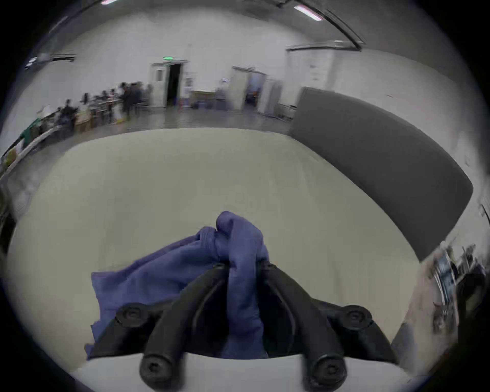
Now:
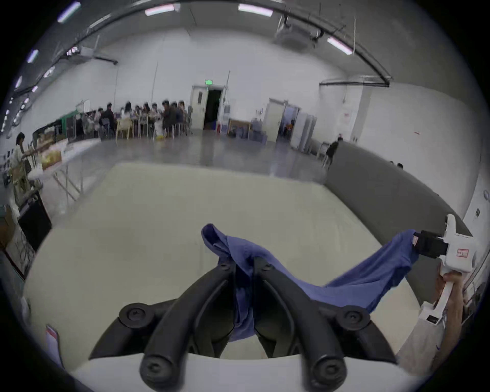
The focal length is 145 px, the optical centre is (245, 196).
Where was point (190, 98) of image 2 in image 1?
[149, 77]
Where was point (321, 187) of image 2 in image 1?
[285, 137]
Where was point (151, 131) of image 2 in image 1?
[111, 117]
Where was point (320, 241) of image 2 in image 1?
[281, 181]
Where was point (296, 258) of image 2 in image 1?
[246, 199]
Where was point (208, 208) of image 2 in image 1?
[144, 161]
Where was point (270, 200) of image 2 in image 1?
[219, 146]
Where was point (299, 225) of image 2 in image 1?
[253, 166]
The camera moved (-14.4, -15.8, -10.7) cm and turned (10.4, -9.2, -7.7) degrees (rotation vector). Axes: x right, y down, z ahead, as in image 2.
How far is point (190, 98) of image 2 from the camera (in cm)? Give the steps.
Match in image 1: (149, 77)
Lens distortion: too large to triangulate
Depth by eye: about 529.1 cm
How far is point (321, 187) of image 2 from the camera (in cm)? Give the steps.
Match in image 1: (285, 137)
Lens distortion: too large to triangulate
Depth by eye: about 127.9 cm
